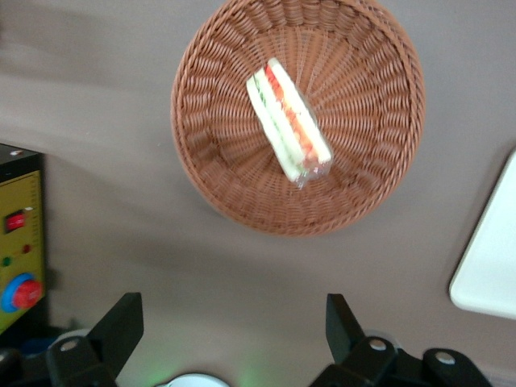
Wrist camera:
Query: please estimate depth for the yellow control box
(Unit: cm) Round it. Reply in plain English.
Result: Relative to the camera, the yellow control box sits at a depth of 45 cm.
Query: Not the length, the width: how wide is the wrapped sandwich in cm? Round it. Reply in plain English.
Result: Edge to edge, the wrapped sandwich spans 5 cm.
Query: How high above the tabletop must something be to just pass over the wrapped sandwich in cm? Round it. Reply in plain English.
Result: The top of the wrapped sandwich is 13 cm above the tabletop.
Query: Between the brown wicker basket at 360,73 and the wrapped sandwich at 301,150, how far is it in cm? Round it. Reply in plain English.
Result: The Euclidean distance from the wrapped sandwich at 301,150 to the brown wicker basket at 360,73 measures 15 cm.
